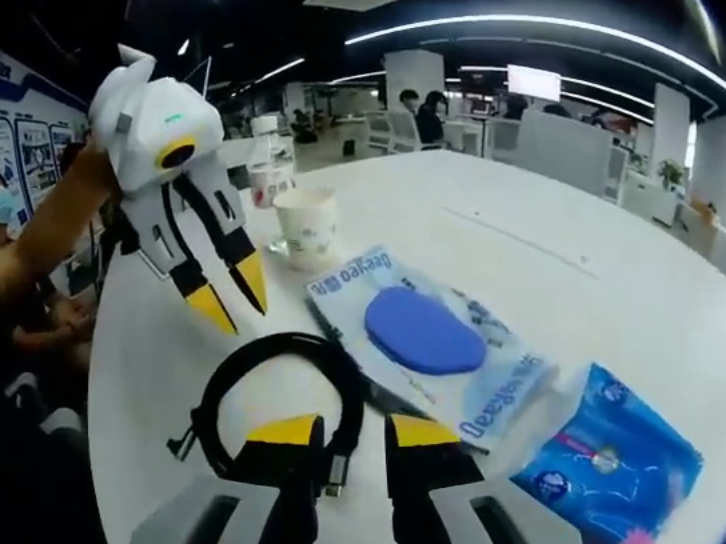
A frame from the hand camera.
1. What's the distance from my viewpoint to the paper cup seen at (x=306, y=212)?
12.4 inches.
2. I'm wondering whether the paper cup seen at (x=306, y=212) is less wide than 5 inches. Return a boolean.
True
